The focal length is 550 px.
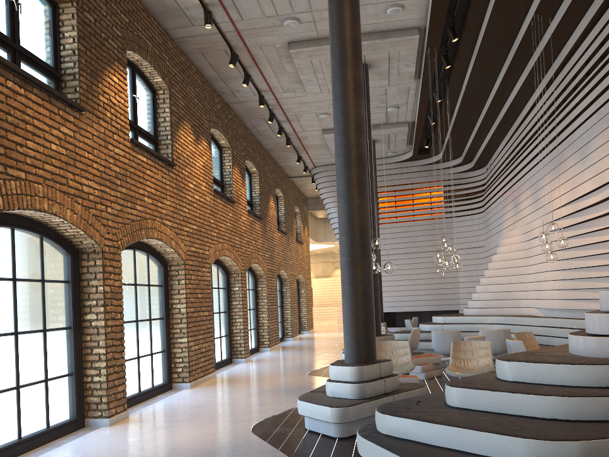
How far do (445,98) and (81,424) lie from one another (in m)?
10.4

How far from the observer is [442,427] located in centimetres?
381

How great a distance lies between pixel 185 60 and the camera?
1075 cm

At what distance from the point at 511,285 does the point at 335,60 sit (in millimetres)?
7860

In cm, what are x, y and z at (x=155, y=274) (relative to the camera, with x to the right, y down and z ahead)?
(-254, 78, 939)

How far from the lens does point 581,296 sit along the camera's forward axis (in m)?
9.56

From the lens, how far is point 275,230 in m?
18.1

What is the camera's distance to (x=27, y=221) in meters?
6.09

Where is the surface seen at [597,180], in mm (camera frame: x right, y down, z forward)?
(4176, -677, 8032)

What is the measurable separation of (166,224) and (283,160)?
33.0 ft

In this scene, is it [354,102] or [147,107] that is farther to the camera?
[147,107]

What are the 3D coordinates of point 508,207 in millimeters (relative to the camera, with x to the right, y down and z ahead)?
(5043, -510, 13885)

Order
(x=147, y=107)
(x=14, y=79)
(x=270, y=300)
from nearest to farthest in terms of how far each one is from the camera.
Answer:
(x=14, y=79), (x=147, y=107), (x=270, y=300)

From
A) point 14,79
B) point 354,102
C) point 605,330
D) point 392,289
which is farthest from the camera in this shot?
point 392,289

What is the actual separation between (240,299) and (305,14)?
6695 millimetres

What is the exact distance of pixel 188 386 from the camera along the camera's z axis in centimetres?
949

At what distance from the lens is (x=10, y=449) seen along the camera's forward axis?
17.7 feet

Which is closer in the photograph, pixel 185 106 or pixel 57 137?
pixel 57 137

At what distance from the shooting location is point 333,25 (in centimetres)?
674

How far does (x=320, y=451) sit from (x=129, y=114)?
6.02 meters

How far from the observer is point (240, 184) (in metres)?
14.1

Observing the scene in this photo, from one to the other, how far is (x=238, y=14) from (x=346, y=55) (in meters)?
3.51
